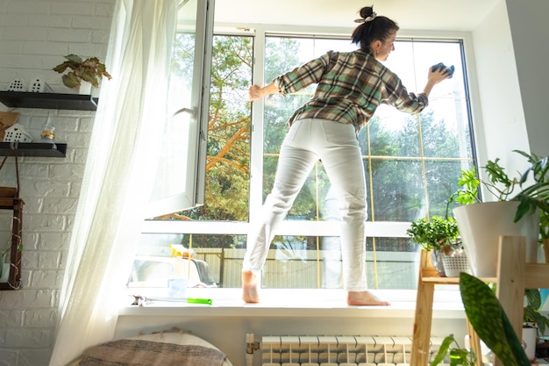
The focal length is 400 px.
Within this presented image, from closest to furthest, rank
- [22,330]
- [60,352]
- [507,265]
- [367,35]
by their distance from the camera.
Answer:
[507,265] < [60,352] < [22,330] < [367,35]

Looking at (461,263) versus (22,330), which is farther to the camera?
(22,330)

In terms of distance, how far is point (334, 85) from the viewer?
1880 millimetres

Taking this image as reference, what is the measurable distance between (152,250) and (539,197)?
5.51 ft

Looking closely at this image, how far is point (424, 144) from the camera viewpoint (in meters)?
2.26

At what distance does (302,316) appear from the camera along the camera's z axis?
1678 mm

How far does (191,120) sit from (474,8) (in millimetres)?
1764

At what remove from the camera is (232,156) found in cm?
217

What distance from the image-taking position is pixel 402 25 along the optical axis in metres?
2.38

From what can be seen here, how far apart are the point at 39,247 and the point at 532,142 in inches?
91.4

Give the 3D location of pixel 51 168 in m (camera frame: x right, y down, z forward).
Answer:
(-1.02, -0.07, 1.82)

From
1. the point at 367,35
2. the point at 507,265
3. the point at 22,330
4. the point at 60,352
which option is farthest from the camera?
the point at 367,35

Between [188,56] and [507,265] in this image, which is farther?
[188,56]

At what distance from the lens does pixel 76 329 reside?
1.43 meters

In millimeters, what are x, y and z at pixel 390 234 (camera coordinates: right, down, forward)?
(621, 277, 2127)

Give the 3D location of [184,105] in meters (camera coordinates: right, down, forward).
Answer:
(-0.37, -0.32, 1.65)

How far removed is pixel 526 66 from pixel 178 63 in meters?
1.72

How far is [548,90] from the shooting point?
198cm

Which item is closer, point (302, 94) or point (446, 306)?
point (446, 306)

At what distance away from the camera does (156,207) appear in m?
1.64

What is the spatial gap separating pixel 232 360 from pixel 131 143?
0.99 metres

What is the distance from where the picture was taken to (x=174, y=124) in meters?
1.67

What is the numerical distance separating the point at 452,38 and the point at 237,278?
1912mm
